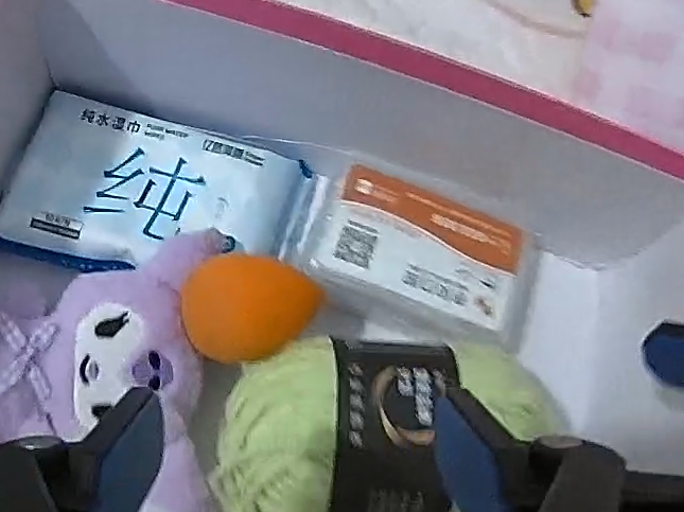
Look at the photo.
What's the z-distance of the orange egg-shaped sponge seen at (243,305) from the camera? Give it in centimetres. ~27.2 cm
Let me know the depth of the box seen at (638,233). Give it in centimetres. ~31.8 cm
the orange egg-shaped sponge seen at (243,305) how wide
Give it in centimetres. ~4.9 cm
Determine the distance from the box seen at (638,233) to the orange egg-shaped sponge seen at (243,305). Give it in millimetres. ~174 mm
